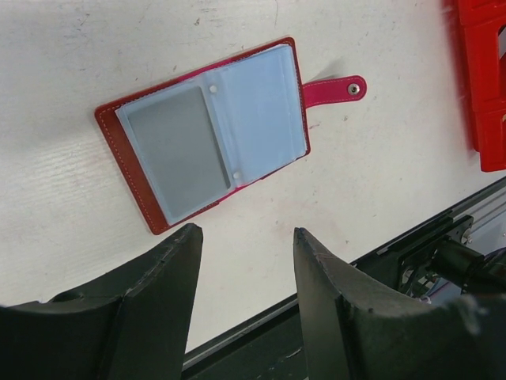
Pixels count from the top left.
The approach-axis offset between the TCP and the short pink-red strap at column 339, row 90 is 17 cm.
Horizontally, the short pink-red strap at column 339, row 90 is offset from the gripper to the right.
